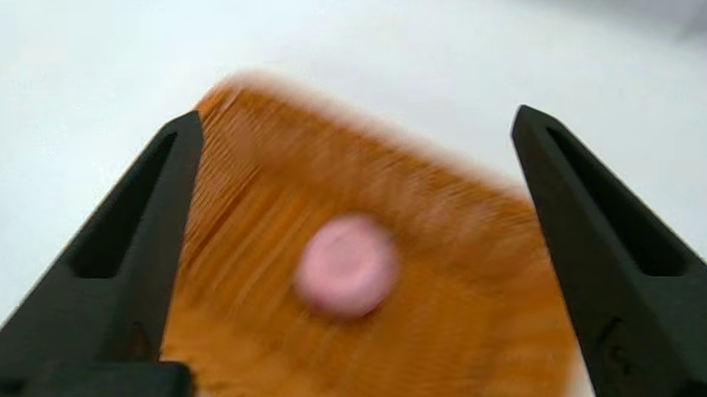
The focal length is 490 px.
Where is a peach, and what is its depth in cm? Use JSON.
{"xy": [346, 263], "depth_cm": 31.4}
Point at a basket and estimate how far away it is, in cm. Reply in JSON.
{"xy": [478, 294], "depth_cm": 34.1}
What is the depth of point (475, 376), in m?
0.310
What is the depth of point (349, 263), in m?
0.314
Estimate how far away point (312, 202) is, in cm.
39.4
